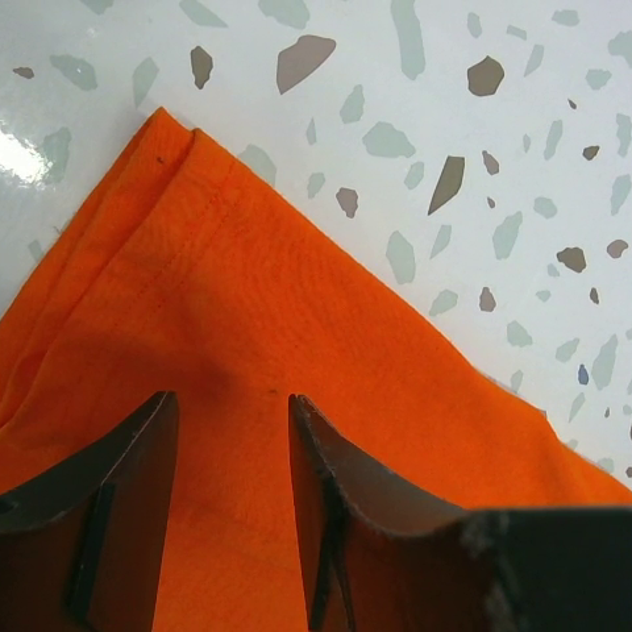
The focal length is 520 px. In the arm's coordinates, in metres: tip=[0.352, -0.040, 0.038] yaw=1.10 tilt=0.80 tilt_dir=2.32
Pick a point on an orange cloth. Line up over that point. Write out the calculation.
Orange cloth: pixel (186, 283)
Going straight down, the gripper lands at: (210, 386)
Error right in the image ≈ -0.008 m
Error up in the image ≈ 0.034 m
Image right, in the arm's axes = (cos(yaw), sin(yaw)) = (cos(1.10), sin(1.10)) = (0.454, 0.891)
Image up, in the arm's axes = (-sin(yaw), cos(yaw)) = (-0.891, 0.454)
Move = error right × image right + error up × image up = -0.008 × (0.454, 0.891) + 0.034 × (-0.891, 0.454) = (-0.034, 0.008) m
Goal = tip + move = (0.352, -0.040) + (-0.034, 0.008) = (0.318, -0.032) m
Length of the move = √((-0.034)² + 0.008²) = 0.035 m
Already lined up (within 0.02 m)? 0.035 ≥ 0.02, so no
